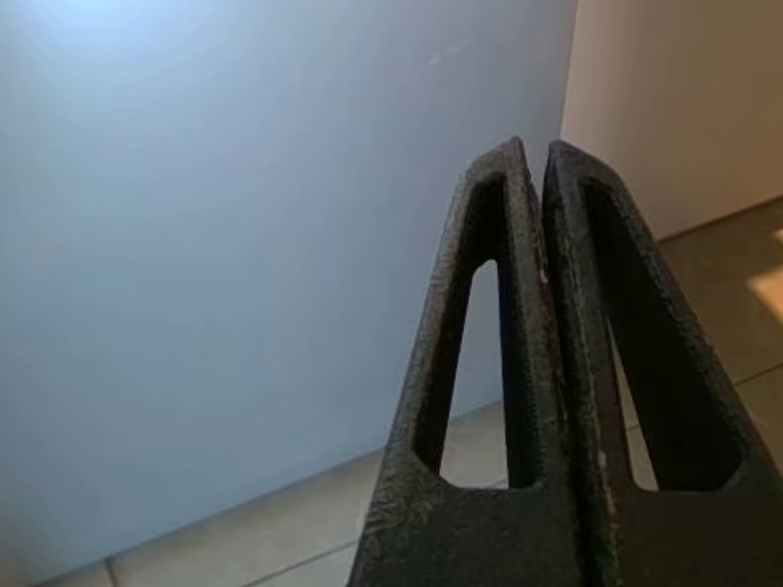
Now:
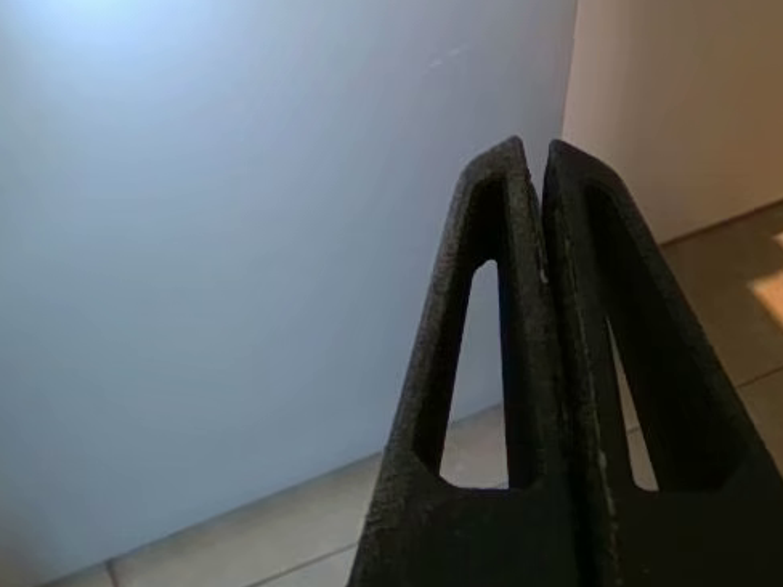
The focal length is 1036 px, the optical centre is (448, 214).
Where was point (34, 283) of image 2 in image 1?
[33, 282]
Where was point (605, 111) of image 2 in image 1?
[604, 109]
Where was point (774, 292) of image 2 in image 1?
[773, 289]
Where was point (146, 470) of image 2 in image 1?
[145, 469]
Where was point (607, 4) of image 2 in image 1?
[608, 0]
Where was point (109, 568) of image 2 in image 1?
[108, 566]
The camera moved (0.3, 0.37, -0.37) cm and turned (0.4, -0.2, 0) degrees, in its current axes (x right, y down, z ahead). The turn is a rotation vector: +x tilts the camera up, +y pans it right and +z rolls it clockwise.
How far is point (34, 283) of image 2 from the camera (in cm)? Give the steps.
In image 1: (33, 282)
Lens distortion: small
Without the rotation = (33, 282) rotated by (-0.4, 0.2, 0) degrees = (37, 289)
Shift in y = 289 - 283 = 6 px, too small to triangulate
Depth: about 72.5 cm
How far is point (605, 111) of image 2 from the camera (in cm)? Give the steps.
In image 1: (604, 109)
Lens distortion: small
Without the rotation = (604, 109) rotated by (-0.4, 0.2, 0) degrees = (608, 116)
Shift in y = 116 - 111 = 5 px, too small to triangulate
Depth: about 96.8 cm
